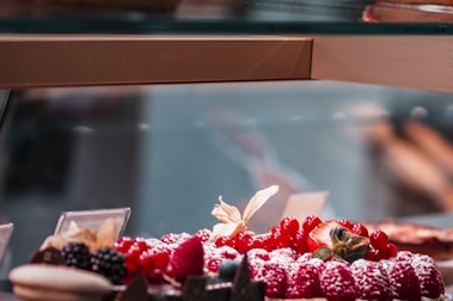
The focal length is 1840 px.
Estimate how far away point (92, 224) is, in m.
2.616
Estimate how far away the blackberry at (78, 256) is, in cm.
206.3
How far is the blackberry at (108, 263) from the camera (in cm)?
207.9
